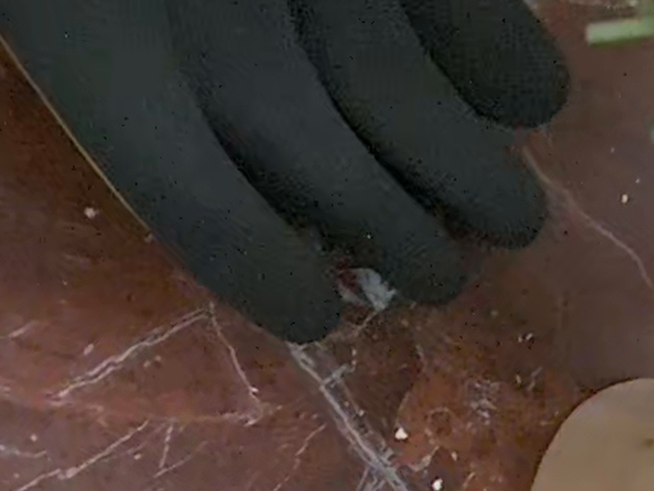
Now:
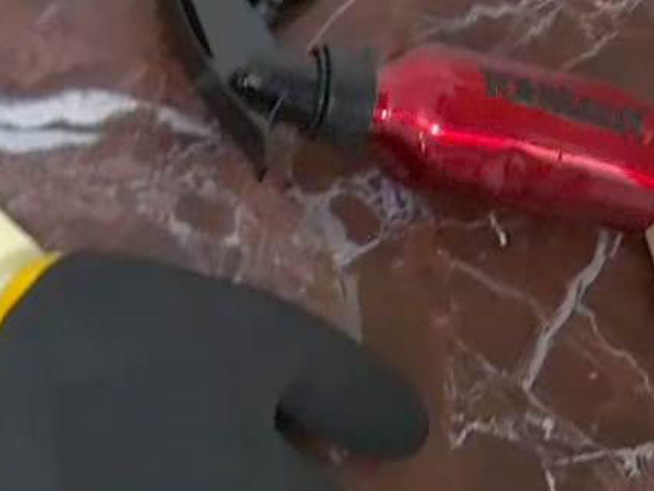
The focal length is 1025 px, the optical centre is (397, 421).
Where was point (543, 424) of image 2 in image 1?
out of view
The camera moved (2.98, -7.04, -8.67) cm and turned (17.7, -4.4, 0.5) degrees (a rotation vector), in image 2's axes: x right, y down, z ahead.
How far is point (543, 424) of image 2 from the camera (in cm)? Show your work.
Match in image 1: out of view, so can't triangulate
Depth by eye ≈ 38.0 cm
